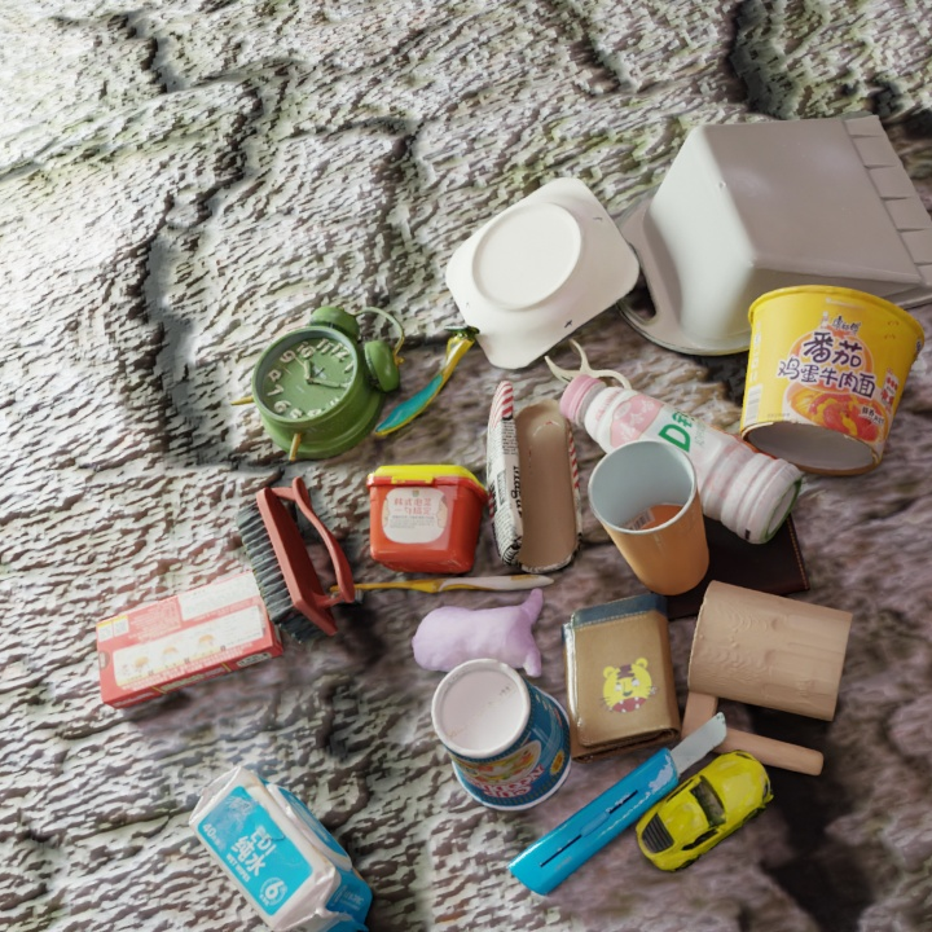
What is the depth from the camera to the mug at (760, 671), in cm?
86.1
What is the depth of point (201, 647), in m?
0.985
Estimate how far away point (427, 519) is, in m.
0.934
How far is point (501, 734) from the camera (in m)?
0.814
